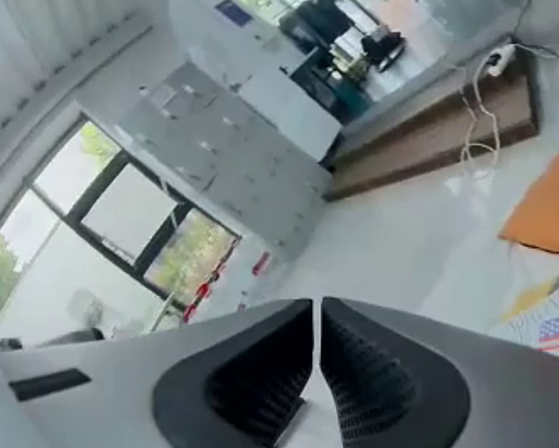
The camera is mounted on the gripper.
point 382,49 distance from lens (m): 2.6
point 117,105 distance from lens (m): 2.2
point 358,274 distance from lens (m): 1.4
